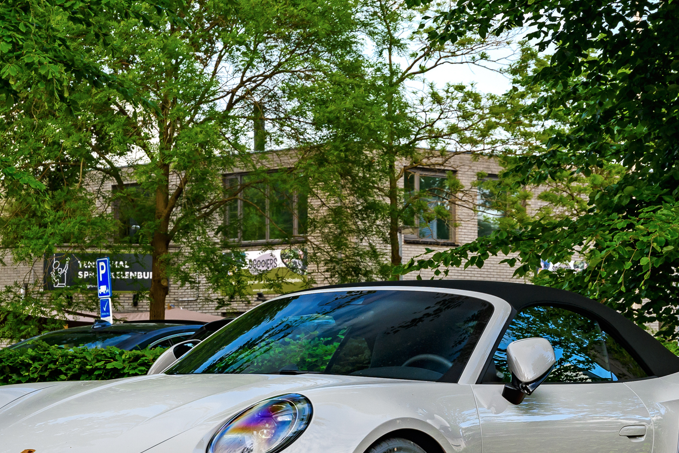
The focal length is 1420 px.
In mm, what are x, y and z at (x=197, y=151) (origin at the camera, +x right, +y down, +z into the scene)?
(-2498, -1323, 24925)

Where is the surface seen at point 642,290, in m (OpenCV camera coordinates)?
(2.37, 0.50, 11.32)

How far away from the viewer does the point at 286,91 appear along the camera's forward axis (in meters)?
27.2

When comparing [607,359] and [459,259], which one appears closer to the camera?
[607,359]

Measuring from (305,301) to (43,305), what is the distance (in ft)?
68.5

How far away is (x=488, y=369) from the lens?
585 centimetres

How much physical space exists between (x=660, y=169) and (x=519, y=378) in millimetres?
6584

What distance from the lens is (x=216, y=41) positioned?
1038 inches

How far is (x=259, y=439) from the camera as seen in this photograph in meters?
4.93

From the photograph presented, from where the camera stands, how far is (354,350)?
19.4ft

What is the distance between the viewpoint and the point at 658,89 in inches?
472

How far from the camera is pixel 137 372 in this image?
940 cm

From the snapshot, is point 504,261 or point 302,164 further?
point 302,164

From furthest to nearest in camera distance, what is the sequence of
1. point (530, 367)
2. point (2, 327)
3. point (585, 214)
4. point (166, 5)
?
point (2, 327) > point (166, 5) > point (585, 214) > point (530, 367)

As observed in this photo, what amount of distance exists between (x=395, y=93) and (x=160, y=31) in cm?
812

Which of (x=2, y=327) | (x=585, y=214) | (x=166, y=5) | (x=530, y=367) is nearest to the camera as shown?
(x=530, y=367)

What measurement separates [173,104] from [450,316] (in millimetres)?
19371

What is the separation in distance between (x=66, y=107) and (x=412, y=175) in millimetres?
25540

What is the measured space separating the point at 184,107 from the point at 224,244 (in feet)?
15.2

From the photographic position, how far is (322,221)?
29783 mm

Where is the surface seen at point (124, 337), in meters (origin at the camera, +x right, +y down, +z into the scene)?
(-2.82, 1.46, 18.46)

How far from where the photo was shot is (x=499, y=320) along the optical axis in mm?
6107
